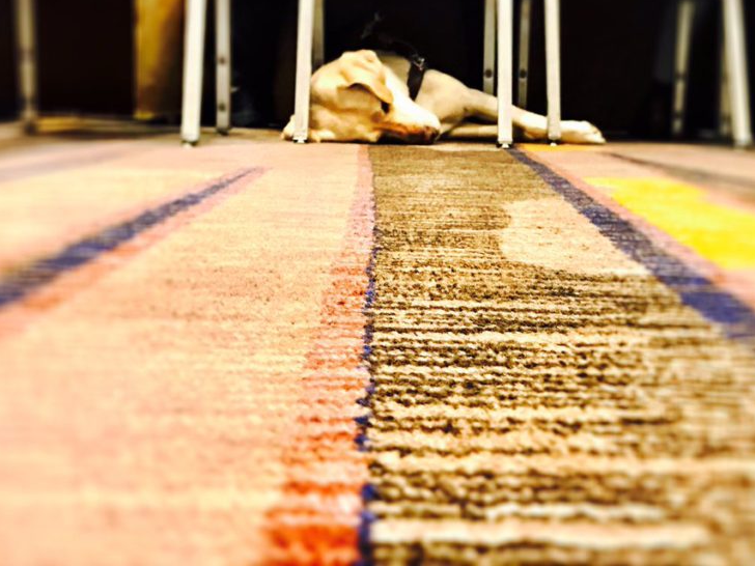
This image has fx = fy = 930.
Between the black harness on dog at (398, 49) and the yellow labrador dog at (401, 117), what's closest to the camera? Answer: The yellow labrador dog.
